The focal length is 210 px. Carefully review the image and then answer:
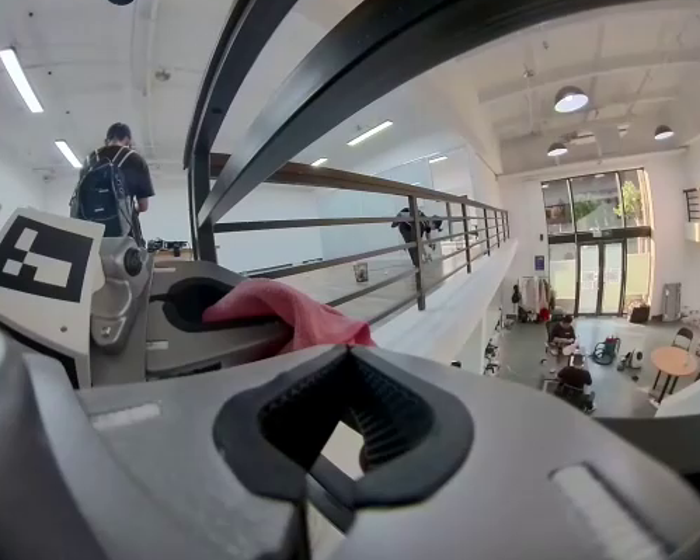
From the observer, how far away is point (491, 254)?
3.284m

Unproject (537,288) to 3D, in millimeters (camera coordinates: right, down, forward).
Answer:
(5343, 436, 4963)

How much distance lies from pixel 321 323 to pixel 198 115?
0.451 meters

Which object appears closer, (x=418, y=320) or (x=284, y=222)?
(x=284, y=222)

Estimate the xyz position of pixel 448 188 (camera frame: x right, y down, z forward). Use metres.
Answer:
(2.101, -1.878, 3.979)

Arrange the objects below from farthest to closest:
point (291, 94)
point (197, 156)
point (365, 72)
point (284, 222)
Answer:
point (284, 222), point (197, 156), point (291, 94), point (365, 72)

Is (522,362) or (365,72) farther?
(522,362)

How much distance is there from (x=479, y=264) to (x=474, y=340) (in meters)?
1.067

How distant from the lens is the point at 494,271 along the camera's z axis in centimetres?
253.6

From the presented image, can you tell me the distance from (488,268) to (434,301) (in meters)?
1.568

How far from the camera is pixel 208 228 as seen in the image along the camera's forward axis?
413 mm

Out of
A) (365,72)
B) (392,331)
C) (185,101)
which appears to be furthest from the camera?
(185,101)

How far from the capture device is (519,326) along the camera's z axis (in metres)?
5.218

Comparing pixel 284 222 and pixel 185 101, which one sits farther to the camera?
pixel 185 101

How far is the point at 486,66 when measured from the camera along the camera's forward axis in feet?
6.082

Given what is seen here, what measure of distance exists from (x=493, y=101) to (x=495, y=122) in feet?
3.324

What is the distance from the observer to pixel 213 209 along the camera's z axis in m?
0.282

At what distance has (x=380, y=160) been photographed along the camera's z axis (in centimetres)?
492.0

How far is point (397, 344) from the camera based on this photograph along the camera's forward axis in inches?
44.20

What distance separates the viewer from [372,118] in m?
3.206

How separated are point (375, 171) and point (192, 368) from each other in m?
5.871

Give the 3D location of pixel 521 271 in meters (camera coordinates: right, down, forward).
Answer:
(5.053, -0.081, 5.328)

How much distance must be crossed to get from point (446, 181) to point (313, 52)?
4841 millimetres
